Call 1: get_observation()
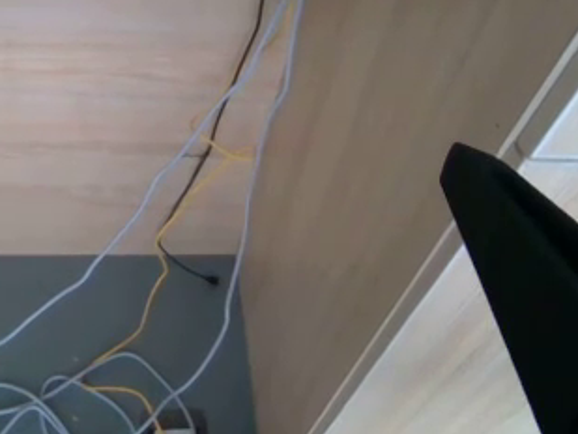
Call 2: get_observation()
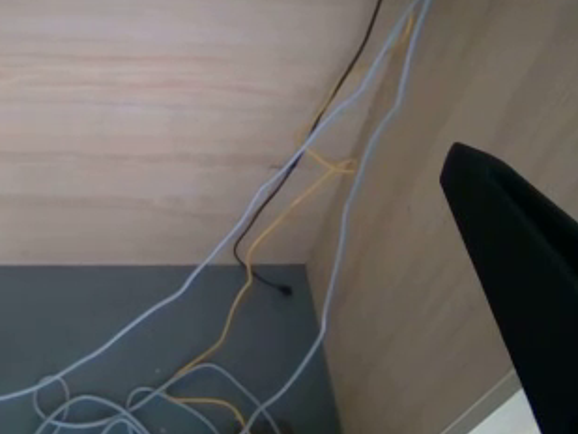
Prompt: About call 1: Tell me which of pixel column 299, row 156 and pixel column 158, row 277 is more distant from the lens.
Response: pixel column 158, row 277

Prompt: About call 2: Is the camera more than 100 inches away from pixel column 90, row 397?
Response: no

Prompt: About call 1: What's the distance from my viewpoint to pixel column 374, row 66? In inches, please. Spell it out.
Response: twenty-five inches

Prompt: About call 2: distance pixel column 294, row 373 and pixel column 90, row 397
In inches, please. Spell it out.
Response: fifteen inches

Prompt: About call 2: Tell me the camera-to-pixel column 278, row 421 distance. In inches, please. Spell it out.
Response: forty-five inches

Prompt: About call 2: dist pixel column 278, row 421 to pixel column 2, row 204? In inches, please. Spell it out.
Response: twenty-four inches

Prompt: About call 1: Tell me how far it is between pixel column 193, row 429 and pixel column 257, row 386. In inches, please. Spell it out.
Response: five inches

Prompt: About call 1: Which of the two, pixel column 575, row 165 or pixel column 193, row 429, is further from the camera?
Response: pixel column 193, row 429

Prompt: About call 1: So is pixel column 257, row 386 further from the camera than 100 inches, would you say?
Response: no

